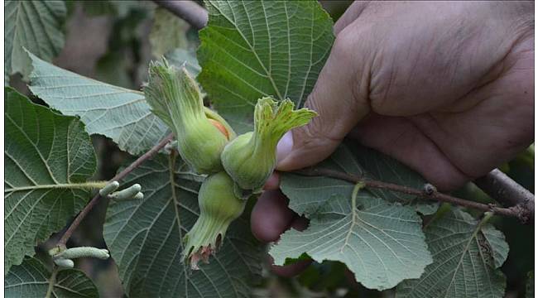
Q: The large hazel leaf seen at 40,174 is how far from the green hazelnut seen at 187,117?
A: ~6.6 cm
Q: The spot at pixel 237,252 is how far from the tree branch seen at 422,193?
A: ~8.2 cm
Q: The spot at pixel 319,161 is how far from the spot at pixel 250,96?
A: ~4.0 cm
